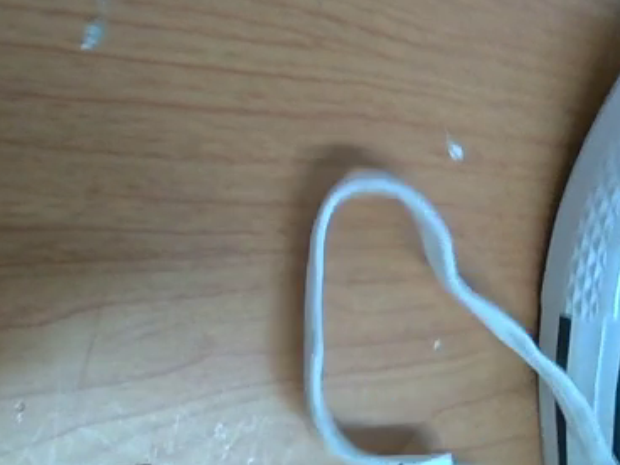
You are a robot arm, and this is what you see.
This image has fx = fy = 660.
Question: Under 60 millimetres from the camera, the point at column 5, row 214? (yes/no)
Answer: No

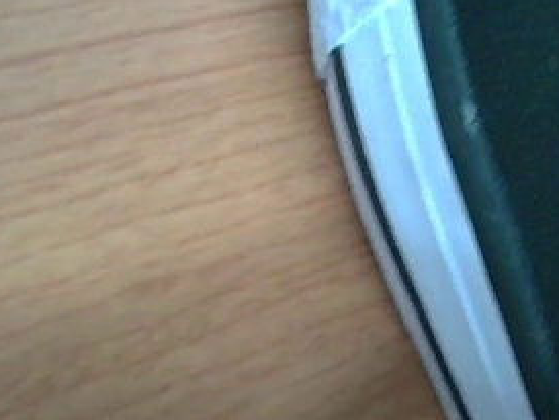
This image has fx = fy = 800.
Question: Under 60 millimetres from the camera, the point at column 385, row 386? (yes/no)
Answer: No

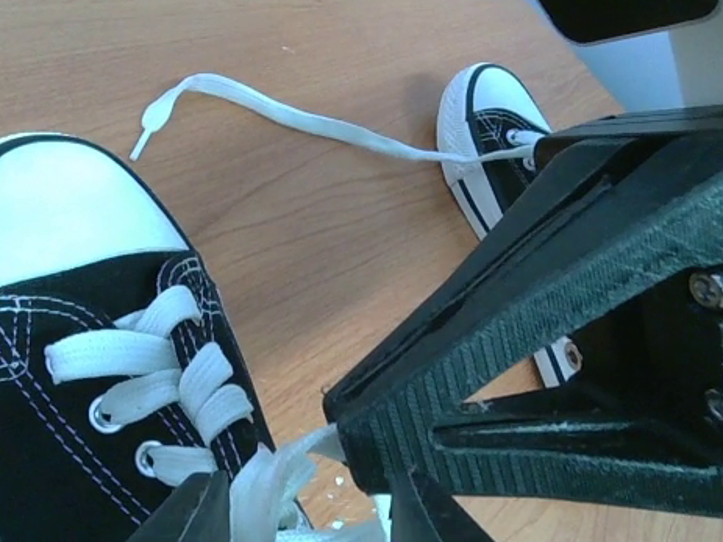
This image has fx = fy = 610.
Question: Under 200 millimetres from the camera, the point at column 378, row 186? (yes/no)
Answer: No

